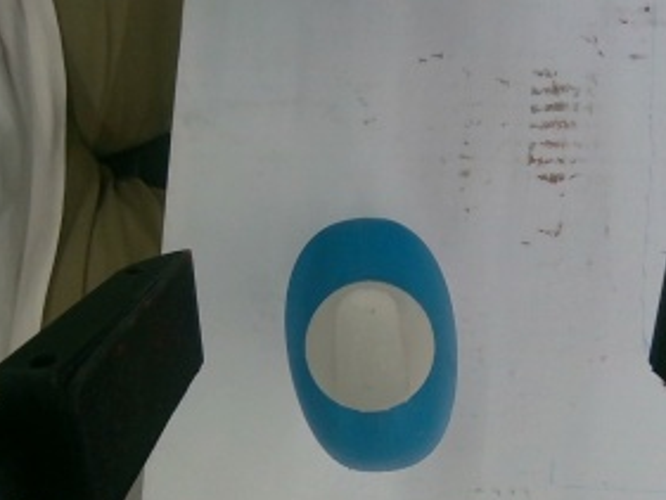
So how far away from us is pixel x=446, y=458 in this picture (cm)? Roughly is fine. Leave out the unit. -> 31
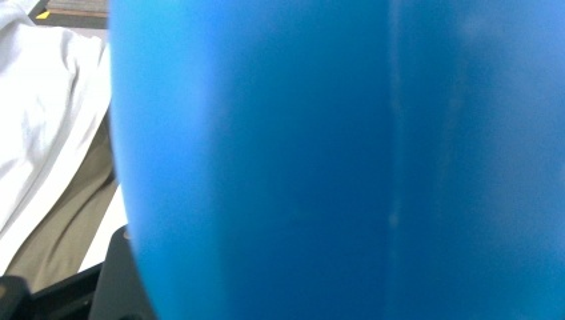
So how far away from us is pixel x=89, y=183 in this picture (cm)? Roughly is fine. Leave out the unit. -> 33
